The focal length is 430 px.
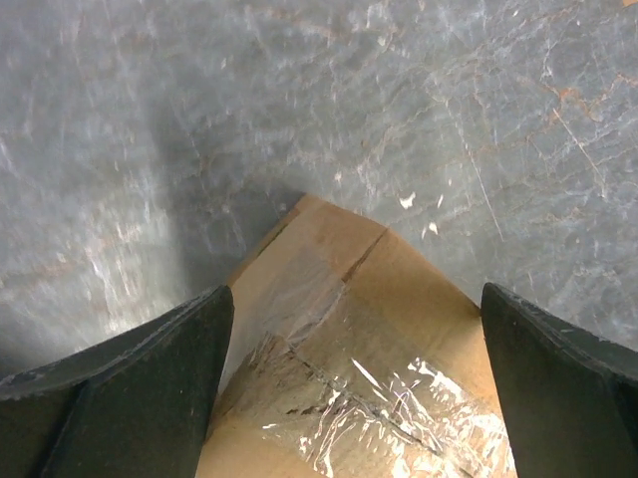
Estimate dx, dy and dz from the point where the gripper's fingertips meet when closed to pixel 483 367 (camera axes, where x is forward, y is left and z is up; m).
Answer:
(0.001, -0.047, -0.027)

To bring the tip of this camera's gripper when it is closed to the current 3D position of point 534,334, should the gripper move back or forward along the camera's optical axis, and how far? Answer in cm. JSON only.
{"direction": "back", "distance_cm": 5.1}

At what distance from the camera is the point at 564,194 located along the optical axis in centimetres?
28.8

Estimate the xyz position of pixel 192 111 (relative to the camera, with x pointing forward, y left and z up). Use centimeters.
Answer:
(22.0, 6.2, 6.3)

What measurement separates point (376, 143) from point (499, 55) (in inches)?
3.88

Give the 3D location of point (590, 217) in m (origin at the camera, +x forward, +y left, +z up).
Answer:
(0.298, -0.200, 0.016)

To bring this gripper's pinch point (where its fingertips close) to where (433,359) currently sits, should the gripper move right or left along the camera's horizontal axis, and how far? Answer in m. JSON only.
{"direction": "right", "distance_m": 0.026}

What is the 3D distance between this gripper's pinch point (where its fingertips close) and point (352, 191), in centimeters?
11.0

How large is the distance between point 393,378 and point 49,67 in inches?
7.84

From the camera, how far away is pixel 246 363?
13.7 cm

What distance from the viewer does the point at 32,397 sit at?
6.3cm

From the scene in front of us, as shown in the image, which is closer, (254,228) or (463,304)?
(463,304)

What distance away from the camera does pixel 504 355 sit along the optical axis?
11.9cm

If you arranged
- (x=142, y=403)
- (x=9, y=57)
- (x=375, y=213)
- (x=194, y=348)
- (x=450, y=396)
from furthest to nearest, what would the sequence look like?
(x=375, y=213) > (x=9, y=57) > (x=450, y=396) > (x=194, y=348) > (x=142, y=403)

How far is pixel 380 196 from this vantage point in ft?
0.831

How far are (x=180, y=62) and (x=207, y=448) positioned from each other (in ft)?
0.572

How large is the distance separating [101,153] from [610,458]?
225 mm

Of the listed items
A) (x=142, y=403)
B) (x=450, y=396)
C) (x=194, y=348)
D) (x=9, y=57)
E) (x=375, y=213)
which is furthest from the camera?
(x=375, y=213)

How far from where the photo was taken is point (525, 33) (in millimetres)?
258

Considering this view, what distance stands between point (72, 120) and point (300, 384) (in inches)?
6.50

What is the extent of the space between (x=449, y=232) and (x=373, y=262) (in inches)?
5.73

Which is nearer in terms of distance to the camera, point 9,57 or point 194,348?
point 194,348

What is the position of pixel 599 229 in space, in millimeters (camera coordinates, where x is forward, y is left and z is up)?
(302, -210, 7)

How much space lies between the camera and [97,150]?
0.700 ft

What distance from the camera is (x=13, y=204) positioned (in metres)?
0.209

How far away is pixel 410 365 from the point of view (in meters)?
0.140
